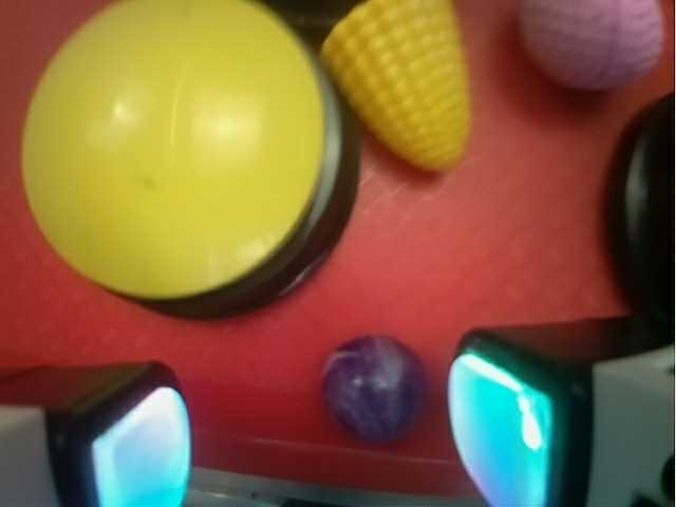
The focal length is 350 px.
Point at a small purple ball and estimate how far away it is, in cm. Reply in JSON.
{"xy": [374, 387], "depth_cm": 7.8}
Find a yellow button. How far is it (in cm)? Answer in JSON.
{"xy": [173, 143], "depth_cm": 6.7}
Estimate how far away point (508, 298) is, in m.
0.098
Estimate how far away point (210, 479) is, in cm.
9.2
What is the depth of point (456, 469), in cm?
8.5
